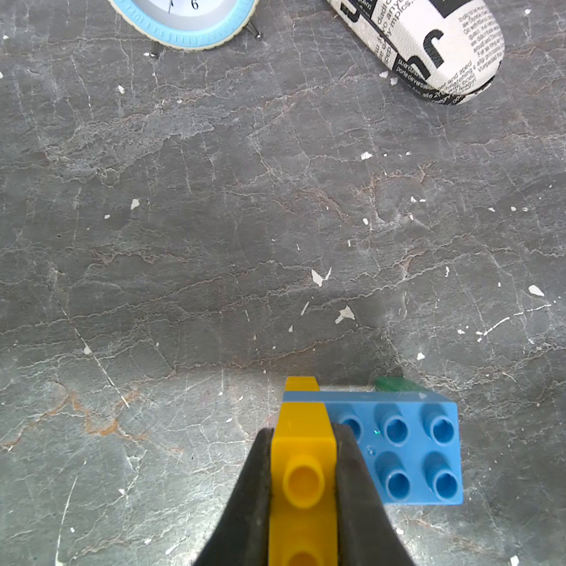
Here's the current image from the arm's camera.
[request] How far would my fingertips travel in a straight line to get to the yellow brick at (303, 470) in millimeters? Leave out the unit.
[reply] 28
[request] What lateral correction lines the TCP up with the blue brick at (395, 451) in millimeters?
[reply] 32 right
